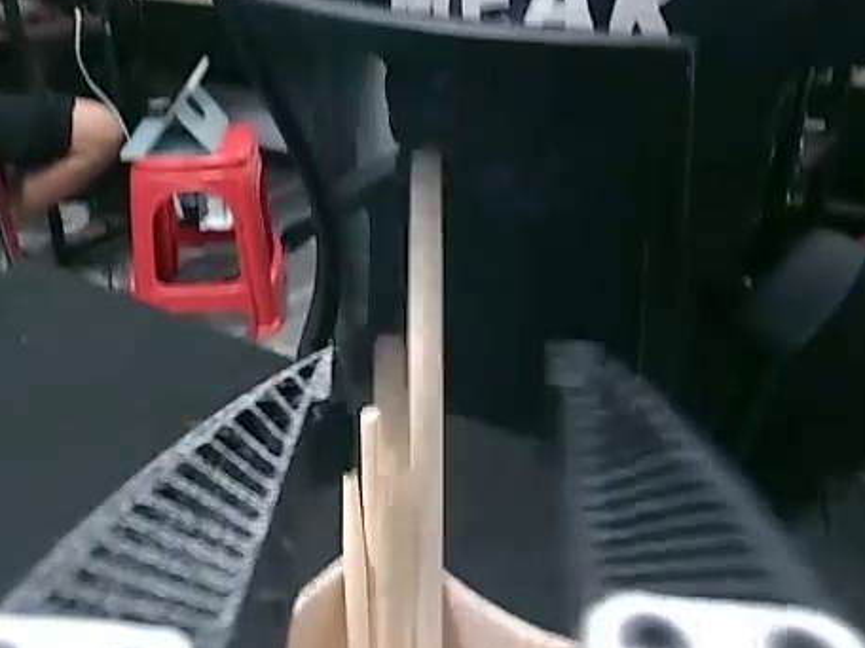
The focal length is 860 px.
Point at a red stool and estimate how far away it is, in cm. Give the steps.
Pixel: (226, 175)
Endpoints: (131, 235), (272, 230)
Span in pixels = √((272 - 131)² + (235 - 230)²) = 141 px
Physical span ≈ 27.2 cm
Depth = focal length · physical span / span in pixels = 860 · 27.2 / 141 = 165.9 cm
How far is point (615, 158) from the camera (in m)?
0.63
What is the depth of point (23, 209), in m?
1.75
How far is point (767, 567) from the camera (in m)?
0.08
